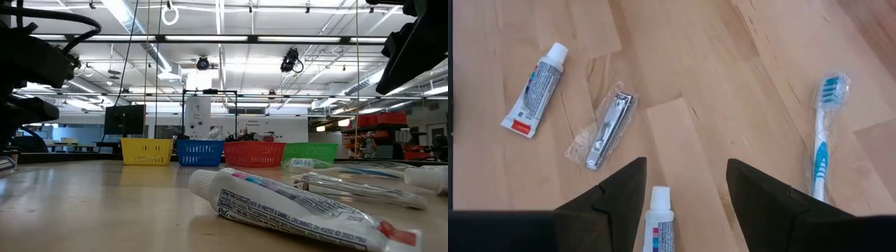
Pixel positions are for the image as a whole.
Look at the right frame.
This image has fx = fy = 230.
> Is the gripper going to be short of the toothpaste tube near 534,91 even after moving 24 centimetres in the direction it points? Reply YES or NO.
NO
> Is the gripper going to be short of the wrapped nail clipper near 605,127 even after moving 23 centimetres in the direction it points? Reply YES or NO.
NO
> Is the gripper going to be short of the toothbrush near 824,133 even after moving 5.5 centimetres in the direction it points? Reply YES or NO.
YES
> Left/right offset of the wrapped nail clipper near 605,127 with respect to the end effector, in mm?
left 73 millimetres
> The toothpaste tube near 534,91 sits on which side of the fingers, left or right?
left
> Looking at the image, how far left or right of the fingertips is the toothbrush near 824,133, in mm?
right 130 millimetres
